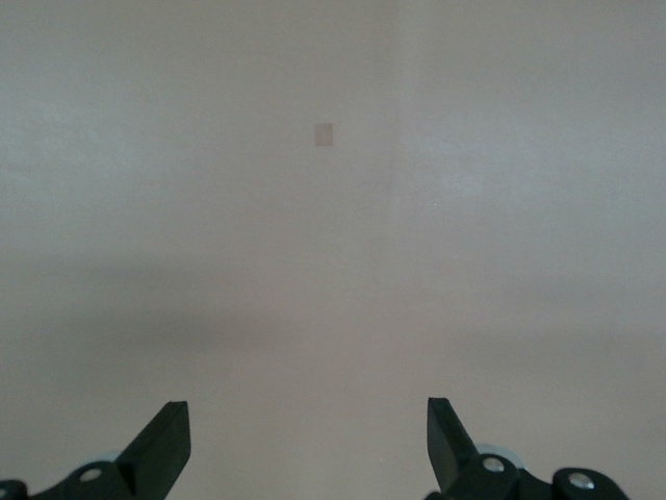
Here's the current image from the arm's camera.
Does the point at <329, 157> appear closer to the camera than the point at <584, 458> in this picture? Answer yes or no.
Yes

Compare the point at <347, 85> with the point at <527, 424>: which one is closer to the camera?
point at <347, 85>

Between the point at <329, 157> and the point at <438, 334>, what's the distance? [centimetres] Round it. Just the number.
29

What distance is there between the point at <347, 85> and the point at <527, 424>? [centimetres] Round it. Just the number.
56

